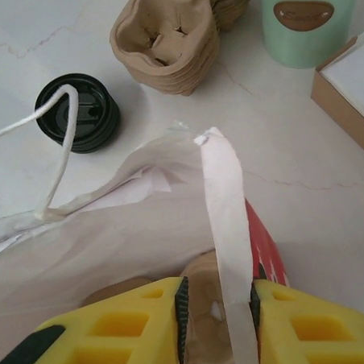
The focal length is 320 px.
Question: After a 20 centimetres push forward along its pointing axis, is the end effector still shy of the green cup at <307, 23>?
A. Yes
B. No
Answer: A

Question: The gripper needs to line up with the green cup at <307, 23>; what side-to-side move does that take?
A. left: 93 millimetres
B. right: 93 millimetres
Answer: B

